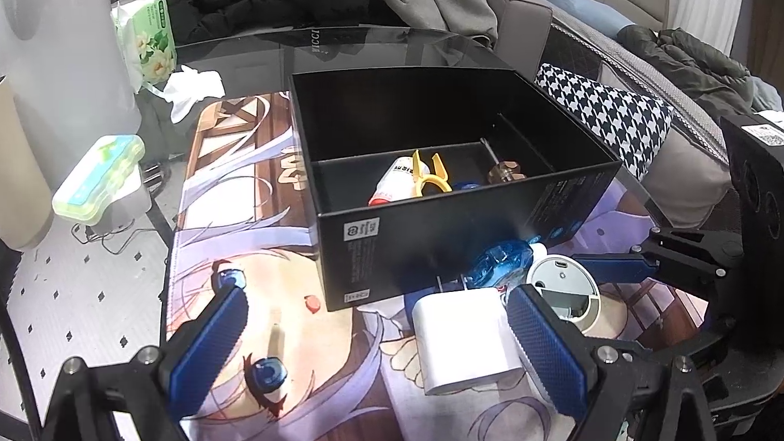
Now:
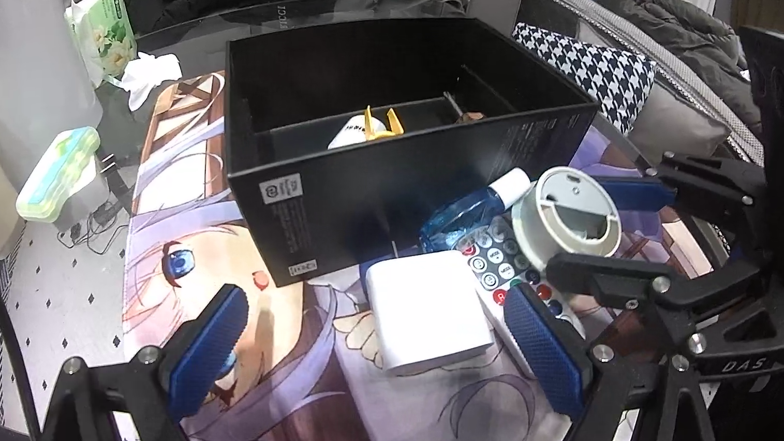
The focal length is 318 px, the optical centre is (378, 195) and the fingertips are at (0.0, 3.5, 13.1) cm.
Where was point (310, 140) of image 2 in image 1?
[358, 174]
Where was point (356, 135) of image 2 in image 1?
[405, 176]
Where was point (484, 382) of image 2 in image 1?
[508, 403]
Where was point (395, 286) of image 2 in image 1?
[441, 317]
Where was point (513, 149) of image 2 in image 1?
[547, 202]
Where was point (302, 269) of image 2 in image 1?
[356, 297]
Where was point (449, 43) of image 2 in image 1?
[489, 94]
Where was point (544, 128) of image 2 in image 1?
[575, 184]
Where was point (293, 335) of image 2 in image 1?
[342, 356]
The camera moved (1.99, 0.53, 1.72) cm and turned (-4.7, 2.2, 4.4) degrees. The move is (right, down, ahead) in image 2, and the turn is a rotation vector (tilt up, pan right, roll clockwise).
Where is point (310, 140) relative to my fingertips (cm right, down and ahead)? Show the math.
In image 1: (358, 174)
Lens distortion: small
With the camera's turn undone = (358, 174) rotated by (4.7, -2.2, -4.4) degrees = (343, 150)
Parallax in x = 343 - 310 = 33 px
Pixels from centre = 343 - 378 = -35 px
Depth = (focal length * move right - pixels from centre * move ahead) / parallax = (318 * 1.99 - (-35) * 1.72) / 33 = (632.82 - (-60.2)) / 33 = 693.02 / 33 = 21.0 cm
Right of the camera = (x - centre x) * depth / focal length = (310 - 378) * 21.0 / 318 = -4.5 cm
Down from the camera = (y - centre y) * depth / focal length = (140 - 195) * 21.0 / 318 = -3.6 cm
From the fingertips = (right, down, depth) - fingertips = (-4.5, -3.6, 21.0) - (0.0, 3.5, 13.1) = (-4.5, -7.1, 7.9) cm
Would the fingertips close on that exact spot? no
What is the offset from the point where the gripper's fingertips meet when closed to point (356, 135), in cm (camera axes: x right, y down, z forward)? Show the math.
In image 1: (405, 176)
Lens distortion: small
With the camera's turn undone = (405, 176) rotated by (4.7, -2.2, -4.4) degrees = (390, 148)
Parallax in x = 390 - 356 = 34 px
Pixels from centre = 390 - 378 = 12 px
Depth = (focal length * move right - pixels from centre * move ahead) / parallax = (318 * 1.99 - 12 * 1.72) / 34 = (632.82 - 20.64) / 34 = 612.18 / 34 = 18.0 cm
Right of the camera = (x - centre x) * depth / focal length = (356 - 378) * 18.0 / 318 = -1.2 cm
Down from the camera = (y - centre y) * depth / focal length = (135 - 195) * 18.0 / 318 = -3.4 cm
From the fingertips = (right, down, depth) - fingertips = (-1.2, -3.4, 18.0) - (0.0, 3.5, 13.1) = (-1.2, -6.9, 4.9) cm
Would the fingertips close on that exact spot? no
